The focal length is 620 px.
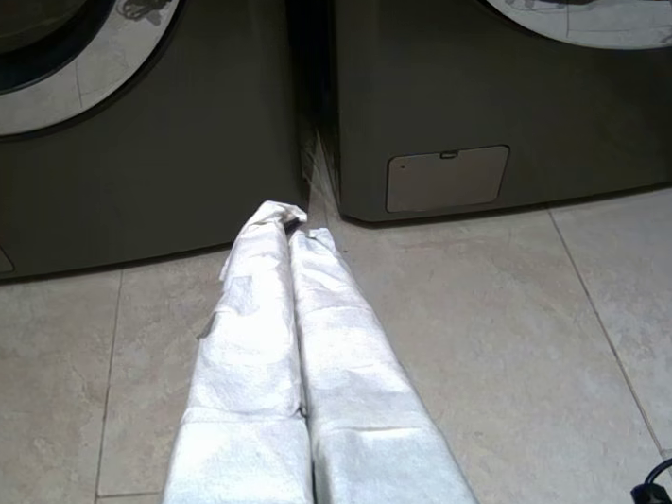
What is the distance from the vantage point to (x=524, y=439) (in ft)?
2.560

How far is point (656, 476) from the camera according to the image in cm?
75.6

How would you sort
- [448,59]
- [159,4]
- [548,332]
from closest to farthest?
[159,4] < [448,59] < [548,332]

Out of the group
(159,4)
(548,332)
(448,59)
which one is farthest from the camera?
(548,332)

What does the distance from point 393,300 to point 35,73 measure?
0.554m

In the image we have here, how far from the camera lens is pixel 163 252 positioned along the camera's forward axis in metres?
0.942

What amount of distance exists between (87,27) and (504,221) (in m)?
0.654

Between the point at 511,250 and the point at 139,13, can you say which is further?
the point at 511,250

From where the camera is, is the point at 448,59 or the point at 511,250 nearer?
the point at 448,59

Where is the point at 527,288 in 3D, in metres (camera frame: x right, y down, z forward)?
(0.259, 0.052, 0.922)

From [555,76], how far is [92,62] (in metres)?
0.549

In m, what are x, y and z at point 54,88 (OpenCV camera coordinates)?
(-0.321, -0.188, 0.676)

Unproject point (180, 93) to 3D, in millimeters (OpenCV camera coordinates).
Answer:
(-189, -192, 739)

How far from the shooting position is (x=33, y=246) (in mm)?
870

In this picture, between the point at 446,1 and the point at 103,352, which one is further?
the point at 103,352

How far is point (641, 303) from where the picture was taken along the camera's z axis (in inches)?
35.50

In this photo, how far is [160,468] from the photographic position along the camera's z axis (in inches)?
30.26

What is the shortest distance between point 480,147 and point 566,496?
44.4 cm

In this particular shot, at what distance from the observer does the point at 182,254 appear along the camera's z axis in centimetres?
97.4

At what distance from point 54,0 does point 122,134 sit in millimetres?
179

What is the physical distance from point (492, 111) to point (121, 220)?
1.708 feet

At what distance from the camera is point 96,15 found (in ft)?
2.099

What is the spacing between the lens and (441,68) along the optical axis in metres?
0.780
